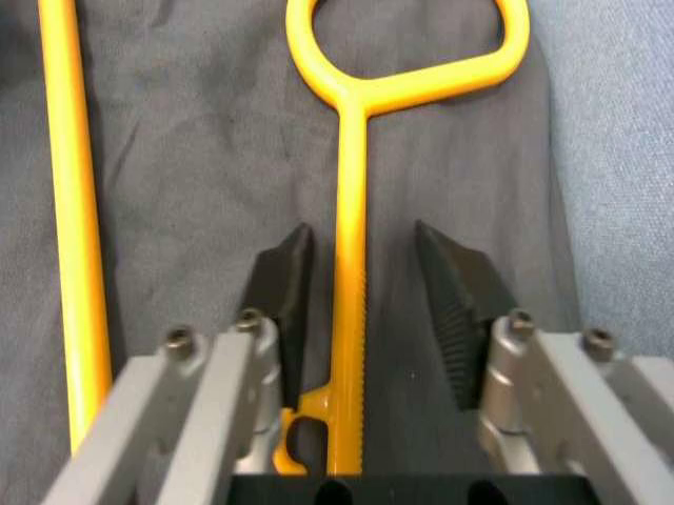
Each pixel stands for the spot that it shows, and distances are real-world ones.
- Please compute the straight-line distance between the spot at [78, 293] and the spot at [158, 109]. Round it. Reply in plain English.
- The distance of the spot at [78, 293] from the spot at [158, 109] is about 6 cm.
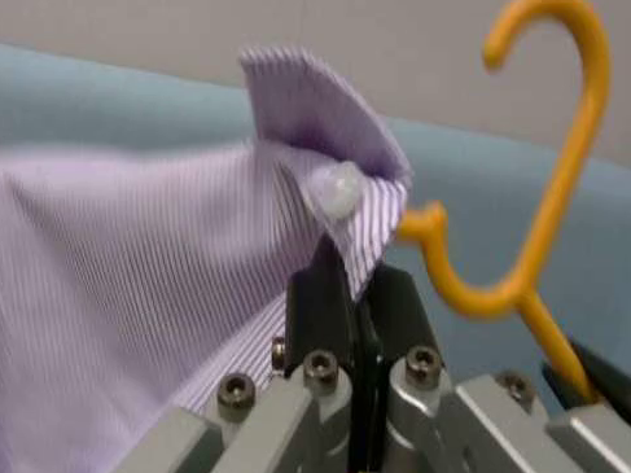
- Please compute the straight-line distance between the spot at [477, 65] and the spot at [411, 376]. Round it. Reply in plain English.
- The distance of the spot at [477, 65] from the spot at [411, 376] is about 61 cm.
